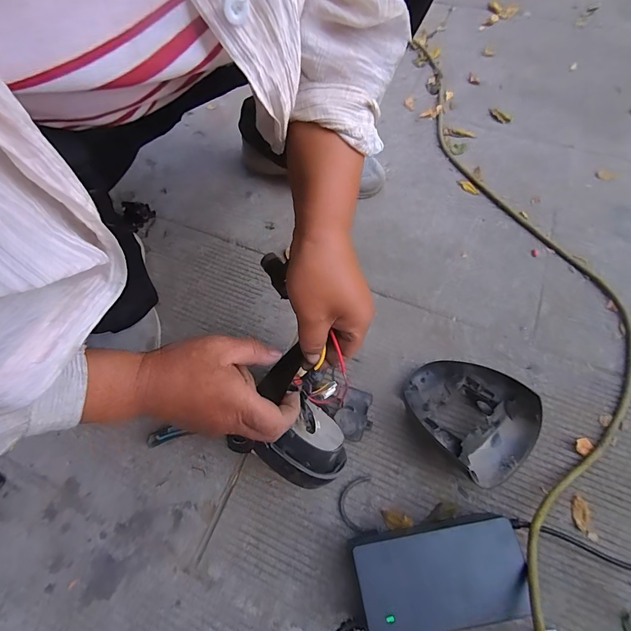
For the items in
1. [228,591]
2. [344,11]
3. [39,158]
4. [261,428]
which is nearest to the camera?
[39,158]

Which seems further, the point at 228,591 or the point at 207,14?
the point at 228,591

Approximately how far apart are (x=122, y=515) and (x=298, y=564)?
0.681 ft

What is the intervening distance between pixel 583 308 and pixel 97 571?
26.93 inches

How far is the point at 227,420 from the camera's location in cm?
28.9

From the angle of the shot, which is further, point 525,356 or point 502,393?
point 525,356

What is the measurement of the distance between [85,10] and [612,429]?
1.983 ft

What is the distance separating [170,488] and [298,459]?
18.7 centimetres

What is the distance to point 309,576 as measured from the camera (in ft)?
1.285

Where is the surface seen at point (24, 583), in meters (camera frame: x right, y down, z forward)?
(-0.315, 0.290, 0.388)

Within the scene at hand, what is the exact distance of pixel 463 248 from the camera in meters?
0.571

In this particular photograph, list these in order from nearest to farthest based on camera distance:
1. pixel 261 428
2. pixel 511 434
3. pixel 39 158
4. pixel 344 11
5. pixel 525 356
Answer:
pixel 39 158 → pixel 344 11 → pixel 261 428 → pixel 511 434 → pixel 525 356

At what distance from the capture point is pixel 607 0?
0.880 meters

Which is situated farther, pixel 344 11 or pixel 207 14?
pixel 344 11

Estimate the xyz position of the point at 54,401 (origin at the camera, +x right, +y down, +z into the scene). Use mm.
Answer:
(-182, 60, 248)

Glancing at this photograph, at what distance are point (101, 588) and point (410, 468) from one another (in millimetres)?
361

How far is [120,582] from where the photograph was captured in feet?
1.285

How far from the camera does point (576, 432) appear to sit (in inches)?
18.06

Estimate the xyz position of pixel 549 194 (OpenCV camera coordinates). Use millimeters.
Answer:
(378, -197, 621)

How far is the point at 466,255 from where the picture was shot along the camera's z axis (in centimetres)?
56.6

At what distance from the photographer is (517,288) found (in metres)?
0.539

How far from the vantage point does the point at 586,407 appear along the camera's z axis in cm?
47.2

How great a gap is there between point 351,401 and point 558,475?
0.801 feet
